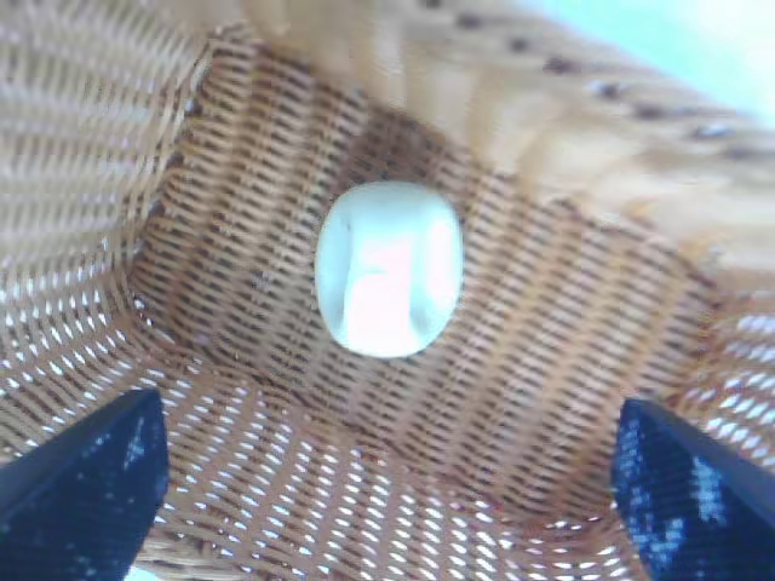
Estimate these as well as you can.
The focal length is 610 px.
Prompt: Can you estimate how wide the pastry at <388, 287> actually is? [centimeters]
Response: approximately 5.5 centimeters

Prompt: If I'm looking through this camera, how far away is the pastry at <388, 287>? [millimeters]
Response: approximately 206 millimeters

